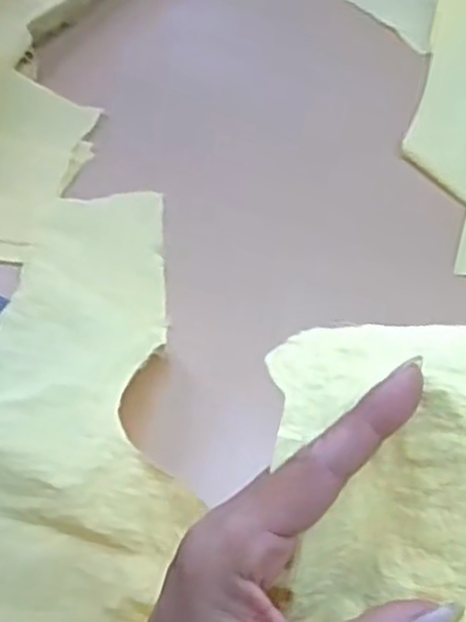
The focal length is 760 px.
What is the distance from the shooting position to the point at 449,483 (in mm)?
211

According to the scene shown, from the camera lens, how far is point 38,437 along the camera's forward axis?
0.418 meters

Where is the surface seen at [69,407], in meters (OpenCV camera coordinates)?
(-0.087, 0.055, 0.427)

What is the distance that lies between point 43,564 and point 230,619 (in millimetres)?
229

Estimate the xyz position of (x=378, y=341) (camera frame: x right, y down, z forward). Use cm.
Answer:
(4.3, 1.0, 22.4)

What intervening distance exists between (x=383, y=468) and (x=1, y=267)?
1.237 feet

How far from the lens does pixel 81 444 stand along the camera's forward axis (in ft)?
1.345

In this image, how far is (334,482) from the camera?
0.200m

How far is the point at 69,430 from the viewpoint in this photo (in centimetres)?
41.8

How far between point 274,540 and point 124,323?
0.957 feet

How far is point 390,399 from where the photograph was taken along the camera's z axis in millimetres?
204

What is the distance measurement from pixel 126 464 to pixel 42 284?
15.0 cm

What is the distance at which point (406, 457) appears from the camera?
21.6 cm

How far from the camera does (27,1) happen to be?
0.689 m

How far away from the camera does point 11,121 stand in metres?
0.622

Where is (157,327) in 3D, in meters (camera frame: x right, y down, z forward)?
(-0.045, 0.014, 0.487)
